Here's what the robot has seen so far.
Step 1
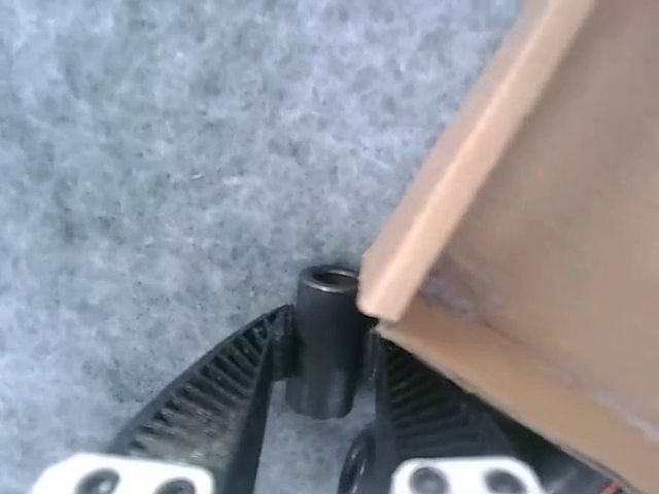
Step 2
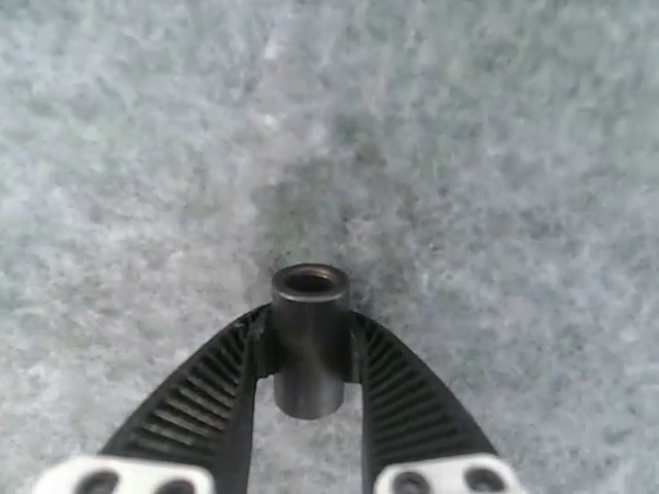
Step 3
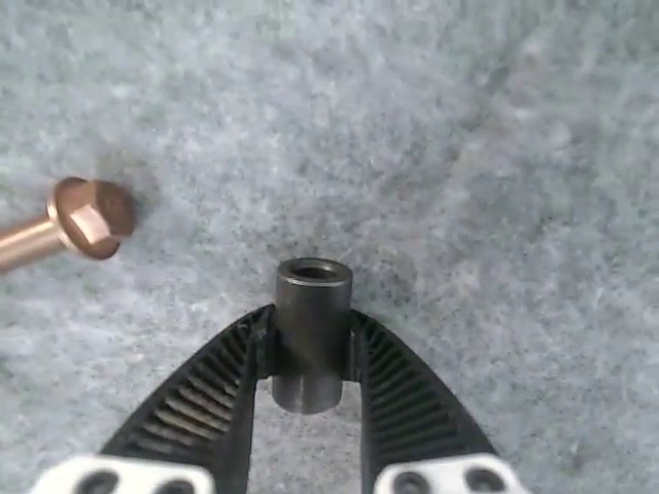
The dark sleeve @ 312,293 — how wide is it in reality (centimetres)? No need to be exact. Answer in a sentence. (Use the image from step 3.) A gripper closing on the dark sleeve @ 312,293 needs an opening of about 2 centimetres.
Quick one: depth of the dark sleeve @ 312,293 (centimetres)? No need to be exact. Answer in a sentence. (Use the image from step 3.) The camera is separated from the dark sleeve @ 312,293 by 11 centimetres.
